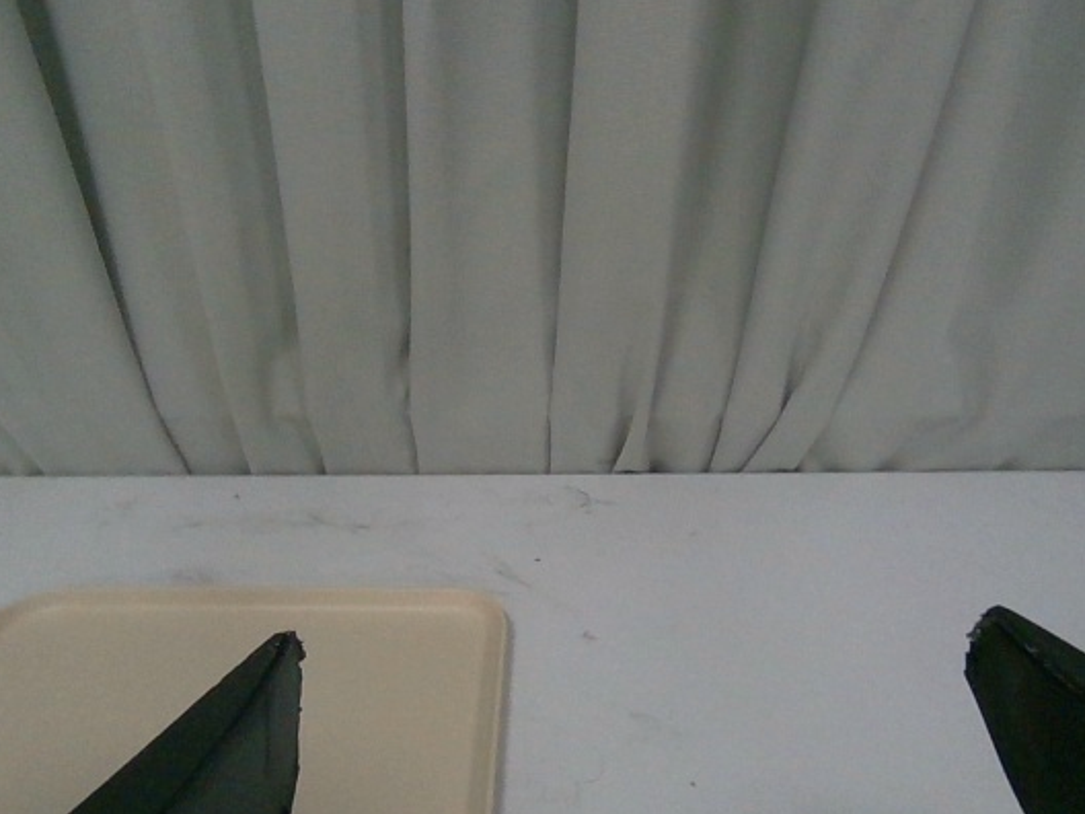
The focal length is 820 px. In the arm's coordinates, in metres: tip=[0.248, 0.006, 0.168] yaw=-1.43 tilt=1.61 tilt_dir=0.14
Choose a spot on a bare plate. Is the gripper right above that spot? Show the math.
Bare plate: pixel (70, 679)
Spot straight below the gripper: below the picture
Gap right in the picture ≈ -0.267 m
Gap up in the picture ≈ 0.257 m
Picture right, in the arm's axes = (cos(yaw), sin(yaw)) = (cos(-1.43), sin(-1.43)) = (0.140, -0.990)
Picture up, in the arm's axes = (-sin(yaw), cos(yaw)) = (0.990, 0.140)
Move = gap right · picture right + gap up · picture up = -0.267 · (0.140, -0.990) + 0.257 · (0.990, 0.140) = (0.217, 0.300) m
Target = tip + move = (0.248, 0.006) + (0.217, 0.300) = (0.465, 0.306) m
Distance to move = √(0.217² + 0.300²) = 0.370 m
Lined up (within 0.02 m)? 0.370 ≥ 0.02, so no
